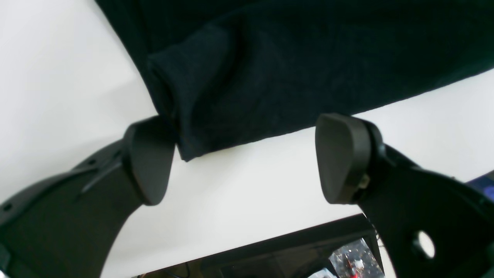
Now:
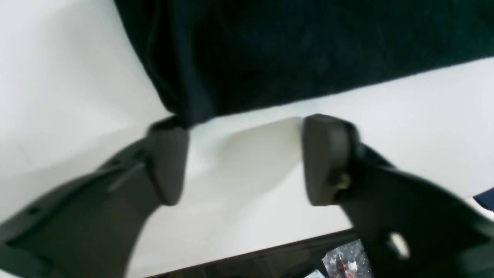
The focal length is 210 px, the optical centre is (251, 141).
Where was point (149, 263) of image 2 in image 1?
[176, 253]
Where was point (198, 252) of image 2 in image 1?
[209, 244]
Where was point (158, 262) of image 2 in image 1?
[182, 253]
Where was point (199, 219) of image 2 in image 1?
[209, 220]
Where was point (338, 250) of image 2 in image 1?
[343, 249]
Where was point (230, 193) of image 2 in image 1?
[228, 201]
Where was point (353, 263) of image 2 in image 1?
[359, 261]
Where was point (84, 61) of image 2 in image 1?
[129, 120]
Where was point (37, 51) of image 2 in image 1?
[99, 116]
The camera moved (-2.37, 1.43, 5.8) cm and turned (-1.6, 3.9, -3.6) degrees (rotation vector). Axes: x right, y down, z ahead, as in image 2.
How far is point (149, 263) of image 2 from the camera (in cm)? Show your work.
Match in image 1: (176, 253)
Lens distortion: small
Without the rotation = (176, 253) rotated by (1.6, -3.9, 3.6) degrees = (154, 243)
Disparity in y = 243 - 263 = -20 px
Pixels from centre = 243 - 141 = 102 px
Depth = (focal length * move down - pixels from centre * move ahead) / disparity = (210 * 1.43 - 102 * 5.8) / (-20) = (300.3 - 591.6) / (-20) = -291.3 / (-20) = 14.6 cm
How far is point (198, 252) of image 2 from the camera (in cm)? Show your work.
Match in image 1: (209, 244)
Lens distortion: small
Without the rotation = (209, 244) rotated by (1.6, -3.9, 3.6) degrees = (188, 235)
Disparity in y = 235 - 252 = -17 px
Pixels from centre = 235 - 141 = 94 px
Depth = (focal length * move down - pixels from centre * move ahead) / disparity = (210 * 1.43 - 94 * 5.8) / (-17) = (300.3 - 545.2) / (-17) = -244.9 / (-17) = 14.4 cm
